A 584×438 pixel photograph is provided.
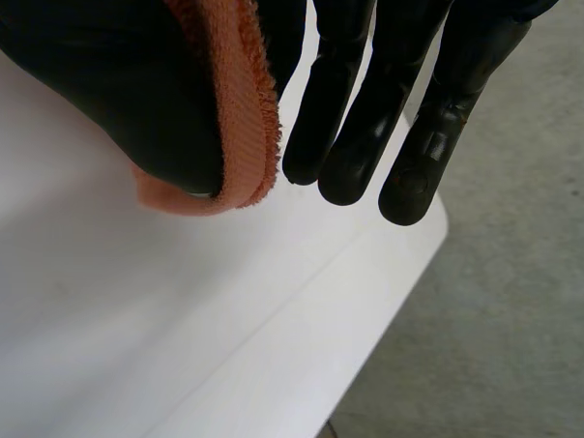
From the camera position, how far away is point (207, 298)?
329 millimetres

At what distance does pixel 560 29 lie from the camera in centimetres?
54.9

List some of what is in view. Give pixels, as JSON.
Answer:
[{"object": "orange hem", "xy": [238, 109]}]

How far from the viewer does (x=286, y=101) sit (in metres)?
0.470

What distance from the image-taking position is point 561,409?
787 mm

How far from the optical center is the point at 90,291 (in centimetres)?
26.5

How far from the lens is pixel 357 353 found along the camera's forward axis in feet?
1.483

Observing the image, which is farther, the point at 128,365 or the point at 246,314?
the point at 246,314

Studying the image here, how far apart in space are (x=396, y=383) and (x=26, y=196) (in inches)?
40.07

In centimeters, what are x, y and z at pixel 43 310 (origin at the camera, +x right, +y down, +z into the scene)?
(-16.2, 6.0, 24.4)

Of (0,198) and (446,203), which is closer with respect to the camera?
(0,198)

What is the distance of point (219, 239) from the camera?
35.2 centimetres

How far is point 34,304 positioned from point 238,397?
0.179m

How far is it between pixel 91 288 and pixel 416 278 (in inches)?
18.57

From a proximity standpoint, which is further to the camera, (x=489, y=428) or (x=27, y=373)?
(x=489, y=428)

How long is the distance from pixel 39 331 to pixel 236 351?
0.156 m

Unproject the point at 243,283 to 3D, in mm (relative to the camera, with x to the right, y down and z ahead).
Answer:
(-46, 61, 359)

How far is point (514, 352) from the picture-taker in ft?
2.608
